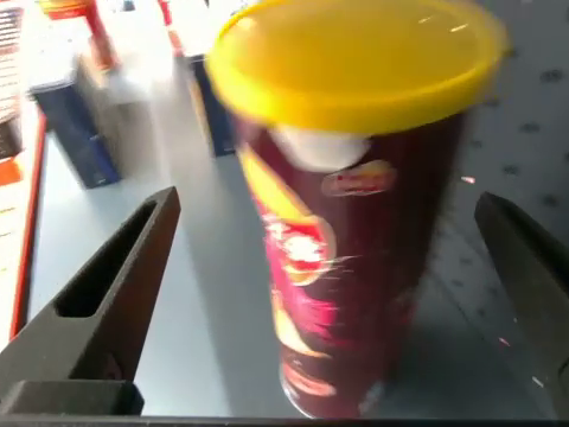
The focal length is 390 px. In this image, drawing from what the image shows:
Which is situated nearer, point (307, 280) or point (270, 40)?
point (270, 40)

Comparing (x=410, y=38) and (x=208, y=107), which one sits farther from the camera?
(x=208, y=107)

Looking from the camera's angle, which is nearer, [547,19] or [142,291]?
[142,291]

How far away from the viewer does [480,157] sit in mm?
220

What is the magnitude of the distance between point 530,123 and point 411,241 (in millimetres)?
110

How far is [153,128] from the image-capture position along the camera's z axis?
466 mm

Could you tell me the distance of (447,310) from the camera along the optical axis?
0.903 feet

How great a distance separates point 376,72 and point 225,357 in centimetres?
23.3

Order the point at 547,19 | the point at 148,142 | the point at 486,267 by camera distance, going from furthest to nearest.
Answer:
the point at 148,142
the point at 486,267
the point at 547,19

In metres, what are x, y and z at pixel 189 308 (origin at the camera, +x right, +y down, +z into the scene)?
(-0.072, 0.073, 0.302)

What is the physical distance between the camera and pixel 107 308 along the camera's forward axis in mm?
78

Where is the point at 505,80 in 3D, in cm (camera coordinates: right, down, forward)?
(11.0, -6.7, 18.7)

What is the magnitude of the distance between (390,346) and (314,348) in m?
0.037

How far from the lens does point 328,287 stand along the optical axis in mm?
135

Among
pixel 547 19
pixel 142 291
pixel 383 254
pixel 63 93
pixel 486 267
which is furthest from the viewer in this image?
pixel 63 93

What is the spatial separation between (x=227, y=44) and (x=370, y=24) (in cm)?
4.1

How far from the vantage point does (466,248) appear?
0.843 feet

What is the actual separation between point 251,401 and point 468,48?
235mm

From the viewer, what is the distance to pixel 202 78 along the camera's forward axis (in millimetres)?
349

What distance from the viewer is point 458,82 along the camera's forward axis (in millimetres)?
87

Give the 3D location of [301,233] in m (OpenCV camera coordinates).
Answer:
(0.006, 0.006, 0.122)

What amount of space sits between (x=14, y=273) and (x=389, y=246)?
33.0cm

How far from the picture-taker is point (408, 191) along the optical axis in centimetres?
10.7
